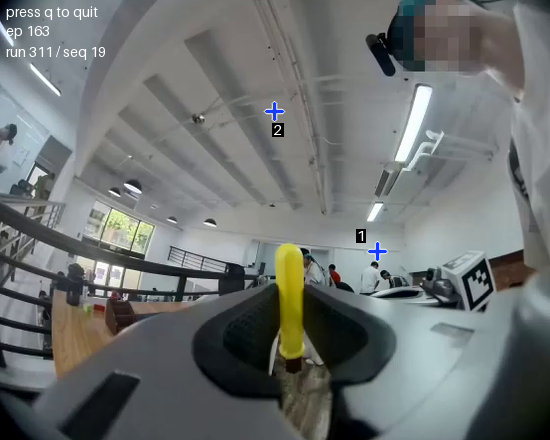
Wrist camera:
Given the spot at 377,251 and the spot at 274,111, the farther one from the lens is the spot at 377,251.
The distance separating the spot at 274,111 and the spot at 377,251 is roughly five hundred twenty centimetres.
